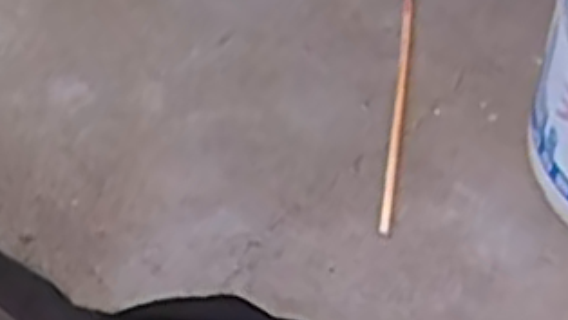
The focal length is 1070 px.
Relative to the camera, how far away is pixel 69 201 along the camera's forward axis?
980 millimetres

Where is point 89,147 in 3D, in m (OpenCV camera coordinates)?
(-0.186, -0.012, 1.021)

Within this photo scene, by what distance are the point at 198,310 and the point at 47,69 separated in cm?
72.9

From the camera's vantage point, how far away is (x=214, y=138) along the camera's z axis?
3.295ft

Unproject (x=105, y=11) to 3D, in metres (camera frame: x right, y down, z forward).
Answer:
(-0.187, -0.156, 1.115)

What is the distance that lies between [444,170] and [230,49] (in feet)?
0.836

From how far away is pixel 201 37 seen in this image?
1087 mm

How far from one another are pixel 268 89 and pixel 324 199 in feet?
0.444

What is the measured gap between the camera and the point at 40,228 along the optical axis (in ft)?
3.173

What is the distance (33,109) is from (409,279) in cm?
40.2

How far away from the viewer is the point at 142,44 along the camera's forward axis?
1.081 metres

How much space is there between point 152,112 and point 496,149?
327 mm

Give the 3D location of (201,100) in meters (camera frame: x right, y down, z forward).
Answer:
(-0.079, -0.058, 1.028)

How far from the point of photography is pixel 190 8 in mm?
1106

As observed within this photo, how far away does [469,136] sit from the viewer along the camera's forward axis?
3.301ft

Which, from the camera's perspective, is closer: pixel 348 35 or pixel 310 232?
pixel 310 232

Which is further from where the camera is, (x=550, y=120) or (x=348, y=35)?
(x=348, y=35)

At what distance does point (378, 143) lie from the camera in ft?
3.308

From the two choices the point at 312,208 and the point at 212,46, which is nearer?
the point at 312,208

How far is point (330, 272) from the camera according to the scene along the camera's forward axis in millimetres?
957

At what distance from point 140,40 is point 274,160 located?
0.655 ft
